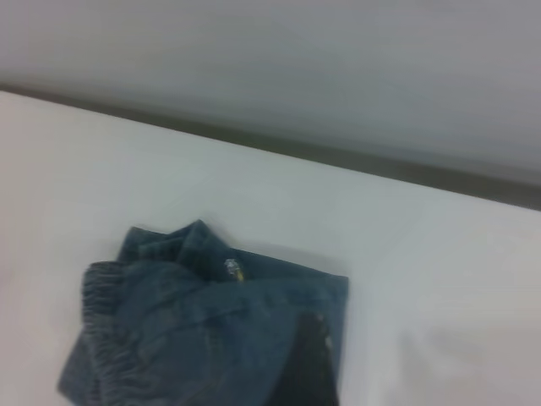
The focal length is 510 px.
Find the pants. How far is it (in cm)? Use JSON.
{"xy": [194, 338], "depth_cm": 49.0}
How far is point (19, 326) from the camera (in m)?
0.554
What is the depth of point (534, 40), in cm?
40.6
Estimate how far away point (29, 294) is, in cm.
56.6
